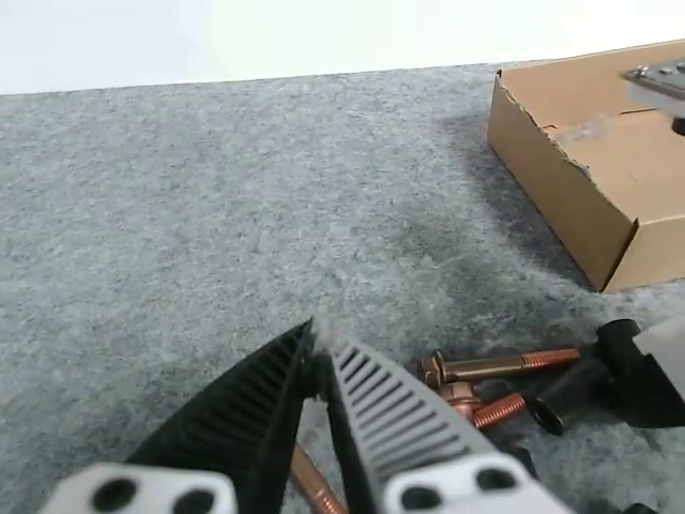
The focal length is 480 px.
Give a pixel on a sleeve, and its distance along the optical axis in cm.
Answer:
(567, 397), 20.2 cm

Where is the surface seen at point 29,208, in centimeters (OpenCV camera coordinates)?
(-22.0, -3.3, 34.0)

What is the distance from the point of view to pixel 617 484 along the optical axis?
19.0 cm

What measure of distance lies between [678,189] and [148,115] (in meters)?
0.408

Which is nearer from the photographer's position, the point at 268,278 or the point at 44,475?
the point at 44,475

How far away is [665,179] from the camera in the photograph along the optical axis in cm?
31.0

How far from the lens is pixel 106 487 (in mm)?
74

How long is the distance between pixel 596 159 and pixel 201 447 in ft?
1.081

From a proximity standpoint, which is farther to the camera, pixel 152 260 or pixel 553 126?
pixel 553 126

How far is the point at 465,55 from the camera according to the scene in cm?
44.7

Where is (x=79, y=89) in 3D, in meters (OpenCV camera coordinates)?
(-0.258, -0.162, 0.474)

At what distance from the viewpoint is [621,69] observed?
33.6 cm

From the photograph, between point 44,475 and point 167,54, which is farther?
point 167,54

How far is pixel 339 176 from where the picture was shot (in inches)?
13.46

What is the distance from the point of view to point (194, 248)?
30.0cm

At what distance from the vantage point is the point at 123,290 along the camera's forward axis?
0.913ft

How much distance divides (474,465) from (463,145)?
0.311m

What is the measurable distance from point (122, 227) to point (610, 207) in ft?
0.937
